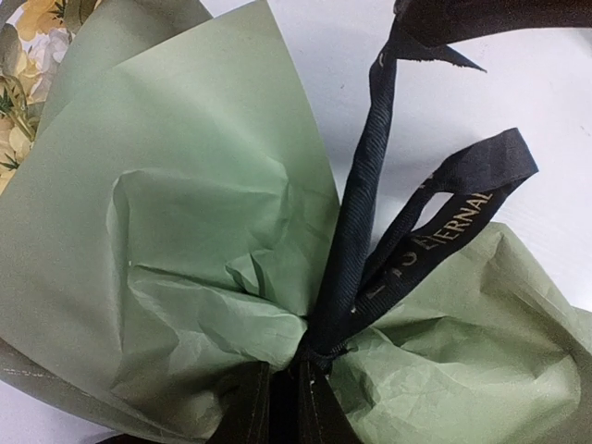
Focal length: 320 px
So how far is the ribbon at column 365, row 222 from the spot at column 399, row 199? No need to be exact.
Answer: 3 in
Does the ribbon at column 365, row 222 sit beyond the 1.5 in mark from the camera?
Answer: yes
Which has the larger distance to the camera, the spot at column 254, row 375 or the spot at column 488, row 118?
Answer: the spot at column 488, row 118
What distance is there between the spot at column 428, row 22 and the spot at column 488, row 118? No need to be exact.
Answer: 5 in
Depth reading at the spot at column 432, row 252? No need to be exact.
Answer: 4 in
